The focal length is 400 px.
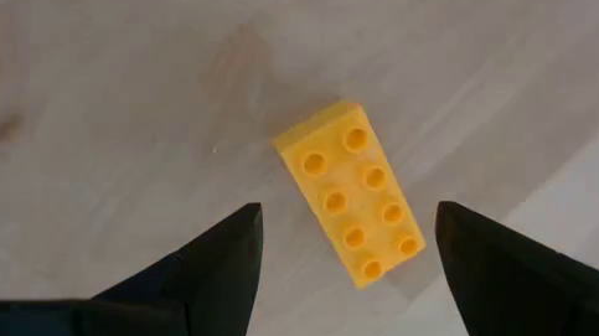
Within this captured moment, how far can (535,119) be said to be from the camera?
17.6 centimetres

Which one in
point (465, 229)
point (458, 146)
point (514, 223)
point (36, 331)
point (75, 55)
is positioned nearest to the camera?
point (36, 331)

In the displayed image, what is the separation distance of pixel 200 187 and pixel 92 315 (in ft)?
0.35

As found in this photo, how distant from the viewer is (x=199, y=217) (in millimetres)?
148

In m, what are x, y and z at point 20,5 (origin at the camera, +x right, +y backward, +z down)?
(-0.082, -0.116, -0.048)

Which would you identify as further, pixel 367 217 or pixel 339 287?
pixel 339 287

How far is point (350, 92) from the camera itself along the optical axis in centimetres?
15.0

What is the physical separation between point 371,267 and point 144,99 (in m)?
0.10

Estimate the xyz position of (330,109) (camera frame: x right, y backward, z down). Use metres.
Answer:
(0.011, -0.145, -0.021)

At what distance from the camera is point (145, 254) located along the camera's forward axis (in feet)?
0.48

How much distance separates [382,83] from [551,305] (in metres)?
0.10

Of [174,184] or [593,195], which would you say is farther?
[593,195]

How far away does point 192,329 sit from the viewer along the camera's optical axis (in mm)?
62

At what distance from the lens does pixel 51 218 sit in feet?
0.44

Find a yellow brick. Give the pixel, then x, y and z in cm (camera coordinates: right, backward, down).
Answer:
[352, 192], at (1.8, -13.7, 0.8)

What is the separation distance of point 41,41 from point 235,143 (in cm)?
6.7

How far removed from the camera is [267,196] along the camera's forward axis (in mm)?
153

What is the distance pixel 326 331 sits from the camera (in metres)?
0.18
